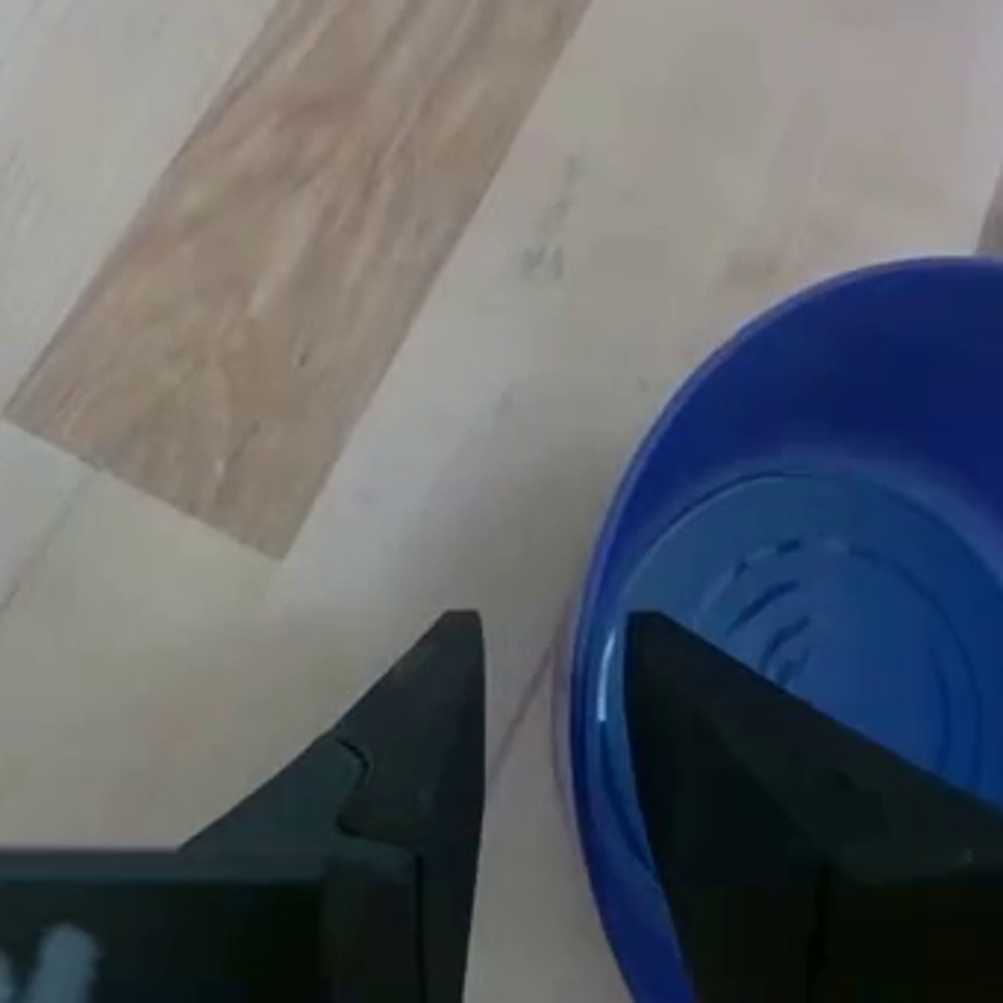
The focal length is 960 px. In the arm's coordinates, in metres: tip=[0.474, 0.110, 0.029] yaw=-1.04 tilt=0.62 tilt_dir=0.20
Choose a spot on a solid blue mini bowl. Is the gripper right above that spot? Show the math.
Solid blue mini bowl: pixel (977, 513)
Spot straight below the gripper: (473, 655)
Offset right in the picture ~ 0.084 m
Offset up in the picture ~ 0.024 m
Picture right, in the arm's axes = (cos(yaw), sin(yaw)) = (cos(-1.04), sin(-1.04)) = (0.506, -0.862)
Picture up, in the arm's axes = (-sin(yaw), cos(yaw)) = (0.862, 0.506)
Move = offset right * picture right + offset up * picture up = 0.084 * (0.506, -0.862) + 0.024 * (0.862, 0.506) = (0.063, -0.060) m
Target = tip + move = (0.474, 0.110) + (0.063, -0.060) = (0.537, 0.050) m
Distance to move = sqrt(0.063**2 + (-0.060)**2) = 0.087 m
Lined up (within 0.02 m)? 0.087 >= 0.02, so no
